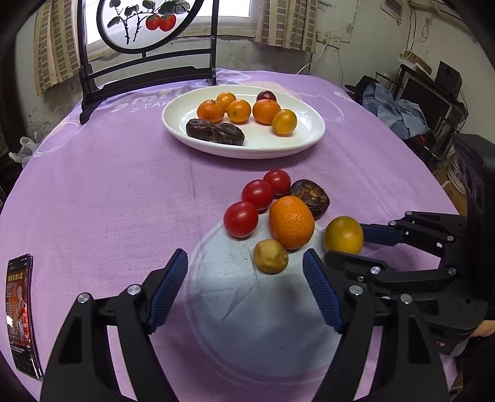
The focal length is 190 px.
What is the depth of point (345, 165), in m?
0.250
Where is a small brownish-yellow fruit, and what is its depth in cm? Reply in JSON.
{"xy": [270, 257], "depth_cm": 13.5}
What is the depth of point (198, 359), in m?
0.100
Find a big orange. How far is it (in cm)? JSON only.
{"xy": [291, 219], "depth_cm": 14.0}
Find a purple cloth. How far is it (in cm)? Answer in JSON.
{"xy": [110, 194], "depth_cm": 18.2}
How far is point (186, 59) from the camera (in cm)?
78.4
